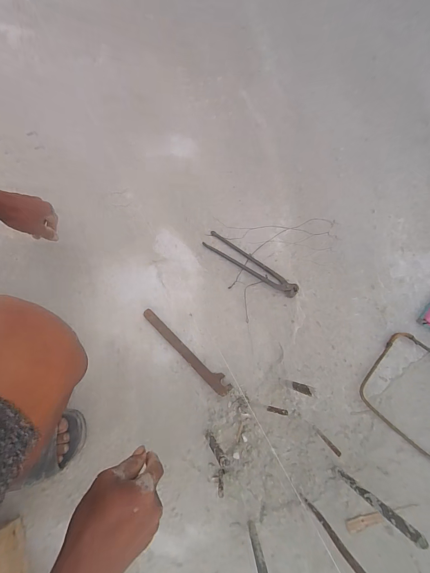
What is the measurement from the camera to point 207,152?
2.575 ft

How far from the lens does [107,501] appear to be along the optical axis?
276 mm

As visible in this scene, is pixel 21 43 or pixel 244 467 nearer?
pixel 244 467

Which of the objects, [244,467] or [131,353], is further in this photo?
[131,353]

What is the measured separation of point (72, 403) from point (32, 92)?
948 millimetres

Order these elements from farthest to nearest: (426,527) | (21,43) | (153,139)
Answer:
(21,43) → (153,139) → (426,527)

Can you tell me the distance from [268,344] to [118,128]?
762 mm

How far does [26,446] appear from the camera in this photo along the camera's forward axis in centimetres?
22.0

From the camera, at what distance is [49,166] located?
802 millimetres

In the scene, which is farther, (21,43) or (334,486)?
(21,43)

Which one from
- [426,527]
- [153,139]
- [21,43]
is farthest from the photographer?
[21,43]

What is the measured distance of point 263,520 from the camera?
1.717 feet

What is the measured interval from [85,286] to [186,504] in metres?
0.494

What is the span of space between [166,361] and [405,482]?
0.513m

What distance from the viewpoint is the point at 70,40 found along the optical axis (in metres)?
1.010

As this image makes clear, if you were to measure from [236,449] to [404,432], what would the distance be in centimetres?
33.5

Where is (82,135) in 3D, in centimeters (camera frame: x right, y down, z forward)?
(-38.9, -44.6, 82.9)

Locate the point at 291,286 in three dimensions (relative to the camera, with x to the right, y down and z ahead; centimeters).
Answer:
(17.1, 0.0, 62.9)

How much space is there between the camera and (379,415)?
0.572 metres

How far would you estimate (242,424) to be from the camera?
0.563m

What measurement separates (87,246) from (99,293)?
0.481ft

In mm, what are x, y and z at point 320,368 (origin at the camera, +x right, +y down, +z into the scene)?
(224, 174, 599)

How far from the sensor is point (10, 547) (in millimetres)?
499
